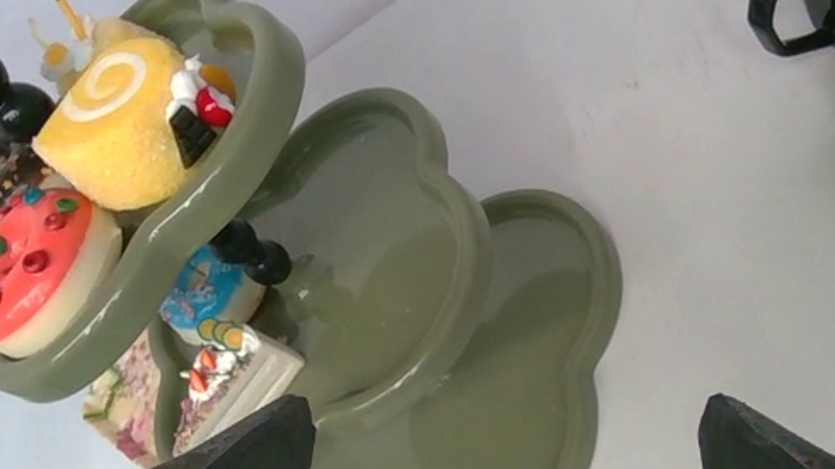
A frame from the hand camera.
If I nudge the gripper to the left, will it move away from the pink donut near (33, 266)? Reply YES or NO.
NO

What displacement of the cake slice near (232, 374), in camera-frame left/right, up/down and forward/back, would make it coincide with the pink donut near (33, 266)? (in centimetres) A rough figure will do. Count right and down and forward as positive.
[-3, -4, -9]

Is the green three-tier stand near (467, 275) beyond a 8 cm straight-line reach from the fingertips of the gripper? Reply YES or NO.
YES

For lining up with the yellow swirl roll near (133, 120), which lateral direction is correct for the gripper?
left

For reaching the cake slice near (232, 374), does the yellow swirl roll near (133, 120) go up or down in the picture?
down

